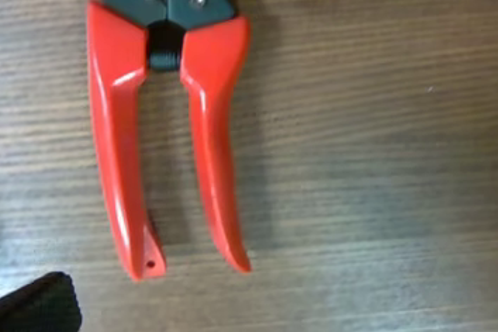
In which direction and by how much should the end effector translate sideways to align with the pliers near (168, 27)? left: 4 centimetres
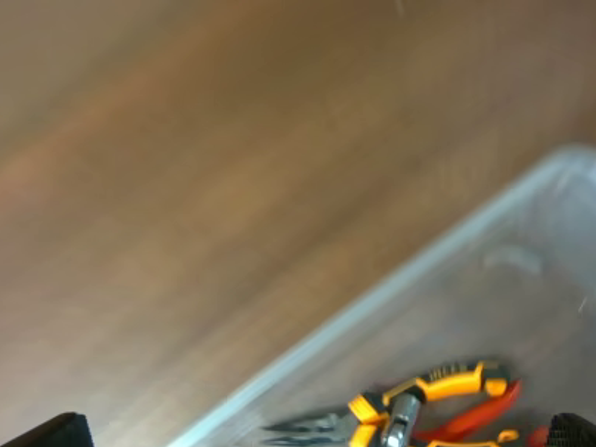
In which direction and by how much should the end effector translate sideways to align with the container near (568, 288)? right: 17 centimetres
